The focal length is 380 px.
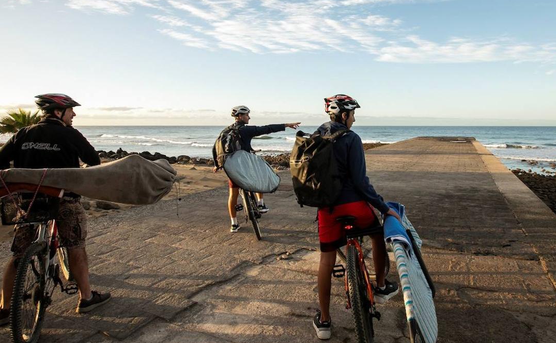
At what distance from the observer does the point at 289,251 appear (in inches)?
185

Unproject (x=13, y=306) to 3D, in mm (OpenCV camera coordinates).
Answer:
(-1767, 903, 2588)

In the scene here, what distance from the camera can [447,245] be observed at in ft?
16.0

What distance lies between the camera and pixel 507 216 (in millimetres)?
6284

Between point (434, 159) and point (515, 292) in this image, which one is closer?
point (515, 292)

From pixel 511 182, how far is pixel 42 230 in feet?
34.5

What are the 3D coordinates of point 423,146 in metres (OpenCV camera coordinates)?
(10.14, -1.71, 26.17)

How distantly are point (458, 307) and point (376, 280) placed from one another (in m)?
0.79

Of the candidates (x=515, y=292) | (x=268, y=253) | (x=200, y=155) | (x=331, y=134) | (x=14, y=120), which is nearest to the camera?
(x=331, y=134)

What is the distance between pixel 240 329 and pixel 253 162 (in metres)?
2.62

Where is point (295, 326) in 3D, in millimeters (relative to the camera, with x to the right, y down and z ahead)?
(141, 1219, 2976)

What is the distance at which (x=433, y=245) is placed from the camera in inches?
192

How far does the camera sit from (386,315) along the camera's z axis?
3.15 metres

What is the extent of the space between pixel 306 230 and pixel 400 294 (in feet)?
7.43

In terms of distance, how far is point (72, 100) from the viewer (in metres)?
3.19

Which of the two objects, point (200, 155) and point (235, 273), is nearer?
point (235, 273)

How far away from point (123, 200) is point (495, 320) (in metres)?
3.11

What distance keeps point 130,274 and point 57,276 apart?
928 mm

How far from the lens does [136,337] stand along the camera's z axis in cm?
284

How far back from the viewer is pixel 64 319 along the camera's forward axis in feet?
10.3

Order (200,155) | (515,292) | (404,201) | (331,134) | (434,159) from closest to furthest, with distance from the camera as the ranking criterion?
(331,134), (515,292), (404,201), (434,159), (200,155)

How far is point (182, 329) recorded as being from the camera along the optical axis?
9.65 ft

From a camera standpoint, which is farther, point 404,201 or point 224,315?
point 404,201
